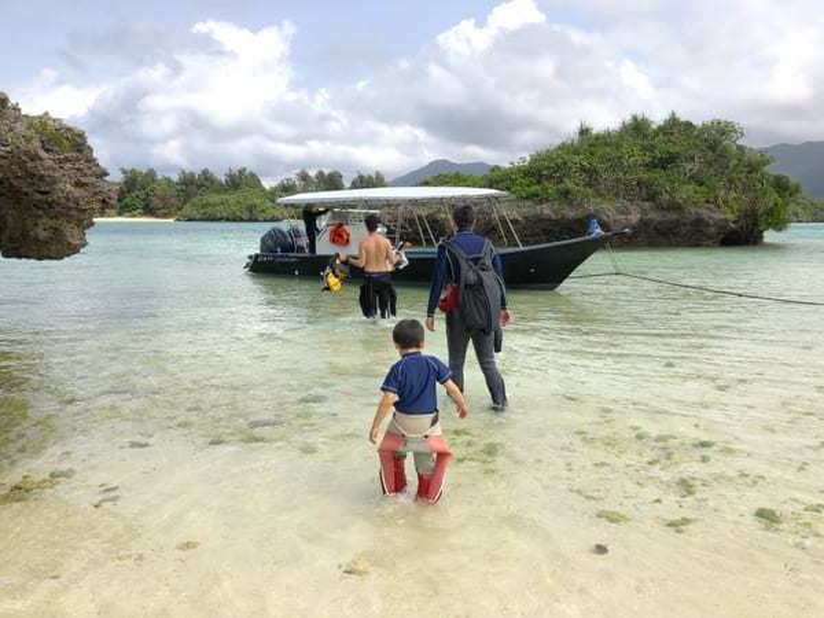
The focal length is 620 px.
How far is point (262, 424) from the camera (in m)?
5.309
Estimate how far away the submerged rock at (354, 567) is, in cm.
304.3
